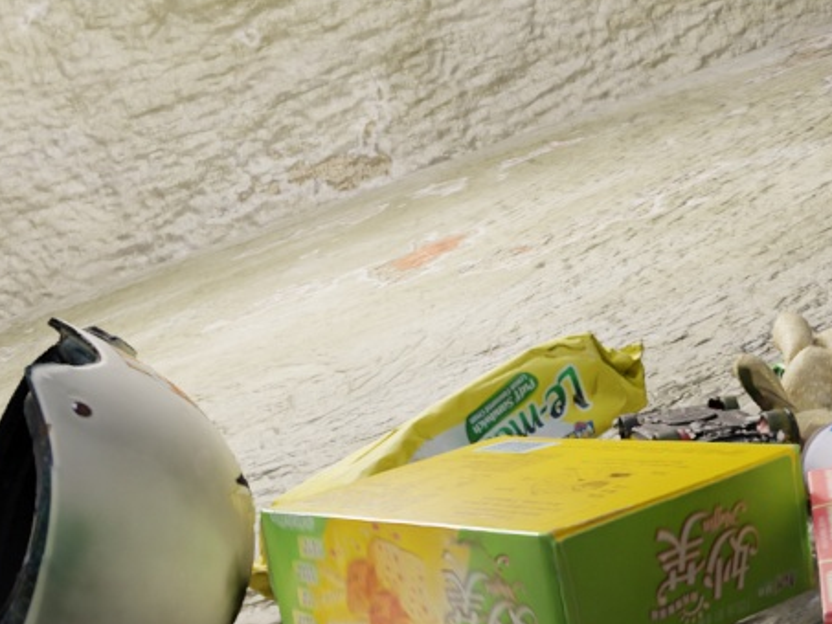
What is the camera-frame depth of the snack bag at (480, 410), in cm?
101.4
